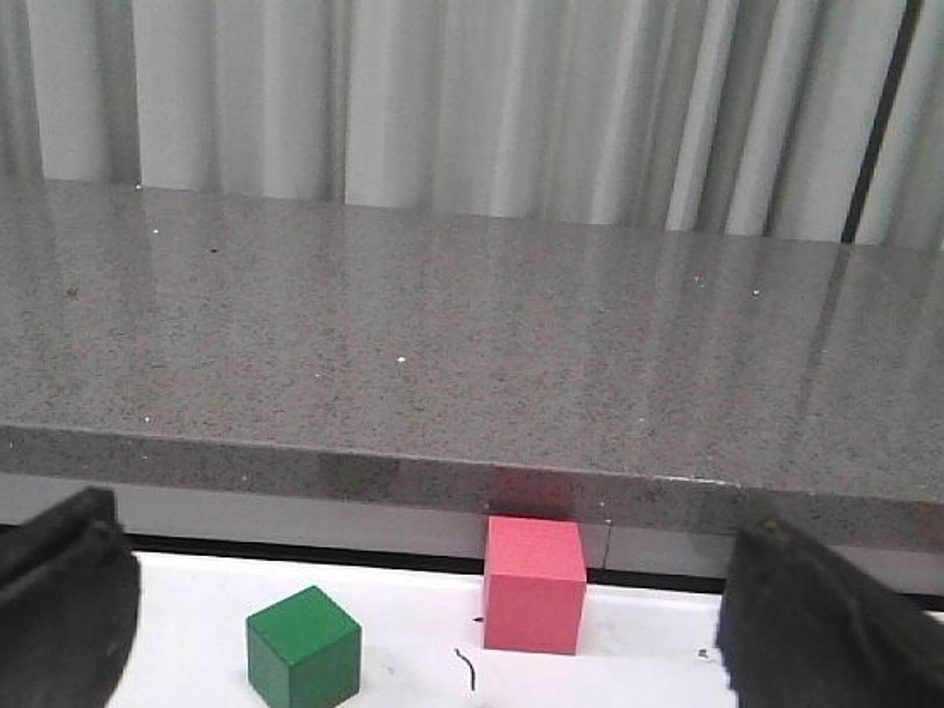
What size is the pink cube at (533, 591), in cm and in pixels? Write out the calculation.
Physical size: about 8.2 cm
Endpoints: (529, 651), (539, 520)
Size in pixels = sqrt((539 - 529)^2 + (651 - 520)^2) = 131 px
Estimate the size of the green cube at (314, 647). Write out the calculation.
Physical size: about 7.3 cm
Endpoints: (251, 685), (356, 623)
Size in pixels = sqrt((356 - 251)^2 + (685 - 623)^2) = 122 px
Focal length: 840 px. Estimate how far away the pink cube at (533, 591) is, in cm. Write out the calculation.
Distance = focal length * physical size / size in pixels = 840 * 8.2 / 131 = 52.6 cm
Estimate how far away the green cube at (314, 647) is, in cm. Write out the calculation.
Distance = focal length * physical size / size in pixels = 840 * 7.3 / 122 = 50.3 cm
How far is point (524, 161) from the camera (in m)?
1.103
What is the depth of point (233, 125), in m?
1.122
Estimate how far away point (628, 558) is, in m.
0.596
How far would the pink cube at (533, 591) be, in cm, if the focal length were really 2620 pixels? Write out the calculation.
Distance = focal length * physical size / size in pixels = 2620 * 8.2 / 131 = 164.0 cm
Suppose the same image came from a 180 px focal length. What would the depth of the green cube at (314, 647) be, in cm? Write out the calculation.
Distance = focal length * physical size / size in pixels = 180 * 7.3 / 122 = 10.8 cm
